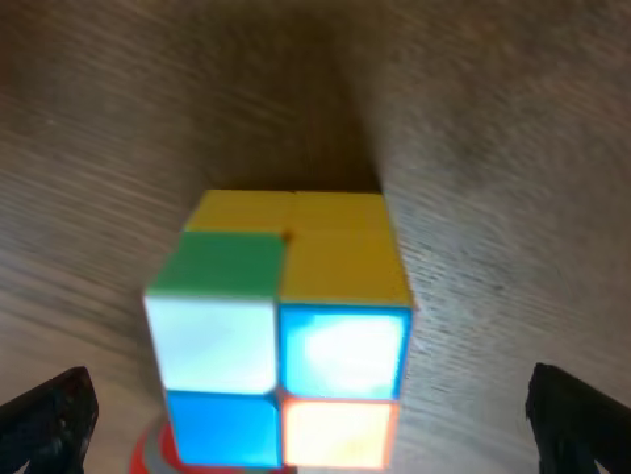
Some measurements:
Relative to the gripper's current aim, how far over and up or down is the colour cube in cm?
Shift it 0.3 cm left and 2.8 cm up.
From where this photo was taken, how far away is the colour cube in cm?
Its depth is about 7.6 cm.
